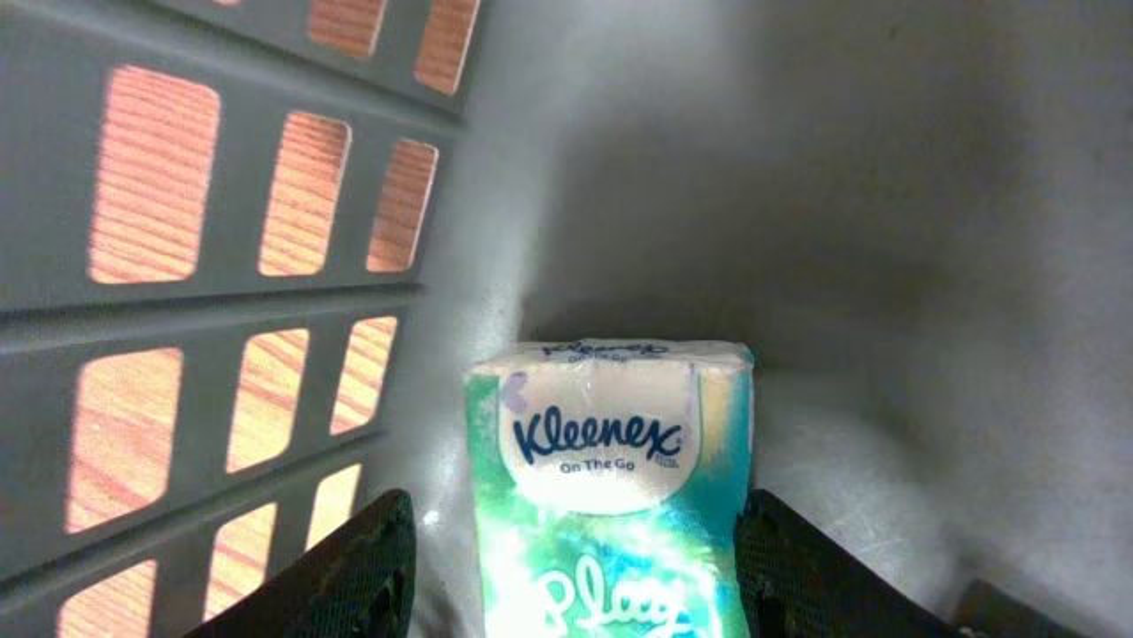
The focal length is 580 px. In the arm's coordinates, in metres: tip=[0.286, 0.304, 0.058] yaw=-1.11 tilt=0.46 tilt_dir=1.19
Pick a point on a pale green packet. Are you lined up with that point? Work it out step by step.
Pale green packet: pixel (611, 426)
Going straight down, the gripper lands at: (564, 523)
Offset right in the picture: about 0.007 m
Offset up in the picture: about 0.017 m
Picture right, in the arm's axes = (cos(yaw), sin(yaw)) = (cos(-1.11), sin(-1.11)) = (0.445, -0.896)
Picture up, in the arm's axes = (-sin(yaw), cos(yaw)) = (0.896, 0.445)
Move = offset right * picture right + offset up * picture up = 0.007 * (0.445, -0.896) + 0.017 * (0.896, 0.445) = (0.018, 0.001) m
Target = tip + move = (0.286, 0.304) + (0.018, 0.001) = (0.304, 0.305) m
Length of the move = sqrt(0.018^2 + 0.001^2) = 0.018 m
Lined up (within 0.02 m)? 0.018 < 0.02, so yes
